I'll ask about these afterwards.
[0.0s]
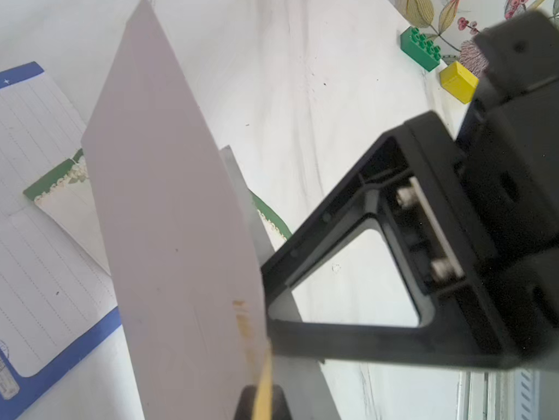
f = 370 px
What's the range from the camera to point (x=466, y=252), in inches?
3.7 inches
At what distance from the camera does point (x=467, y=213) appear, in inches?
3.9 inches
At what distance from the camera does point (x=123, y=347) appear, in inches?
8.7 inches
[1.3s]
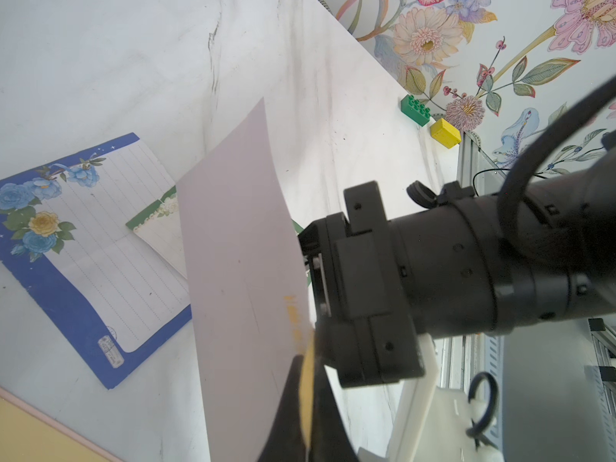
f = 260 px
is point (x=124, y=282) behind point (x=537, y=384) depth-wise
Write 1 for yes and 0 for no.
0
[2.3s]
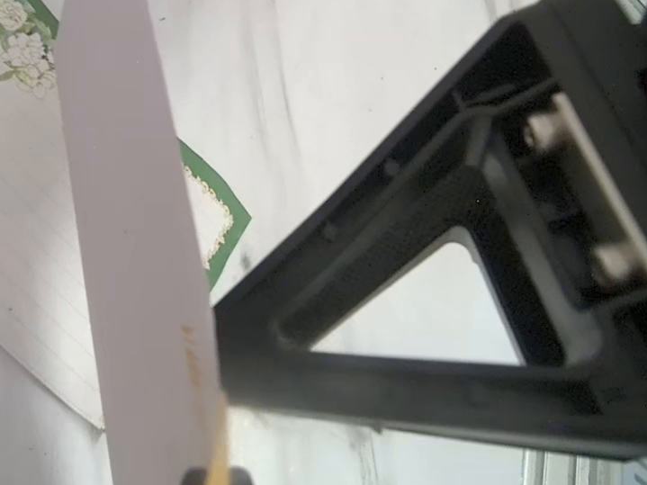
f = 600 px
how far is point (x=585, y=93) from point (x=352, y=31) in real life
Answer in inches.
12.8 inches
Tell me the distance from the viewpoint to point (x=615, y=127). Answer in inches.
3.9 inches
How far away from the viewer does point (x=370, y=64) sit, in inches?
16.1 inches
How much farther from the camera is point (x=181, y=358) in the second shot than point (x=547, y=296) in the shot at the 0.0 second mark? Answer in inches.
5.5 inches
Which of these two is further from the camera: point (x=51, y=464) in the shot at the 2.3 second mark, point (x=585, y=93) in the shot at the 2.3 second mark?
Point (x=51, y=464) in the shot at the 2.3 second mark
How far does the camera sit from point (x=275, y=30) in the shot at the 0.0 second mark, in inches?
15.8 inches
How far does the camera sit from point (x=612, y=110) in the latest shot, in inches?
4.0 inches
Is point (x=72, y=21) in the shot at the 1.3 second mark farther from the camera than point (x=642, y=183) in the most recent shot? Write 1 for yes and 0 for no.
1
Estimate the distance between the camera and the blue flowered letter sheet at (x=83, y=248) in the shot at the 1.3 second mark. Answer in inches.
8.2 inches
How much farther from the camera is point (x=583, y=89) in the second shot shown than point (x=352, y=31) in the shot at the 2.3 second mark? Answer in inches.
4.1 inches
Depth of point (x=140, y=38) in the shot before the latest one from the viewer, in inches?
11.5 inches
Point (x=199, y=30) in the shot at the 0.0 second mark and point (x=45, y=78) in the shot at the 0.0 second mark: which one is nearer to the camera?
Point (x=45, y=78) in the shot at the 0.0 second mark
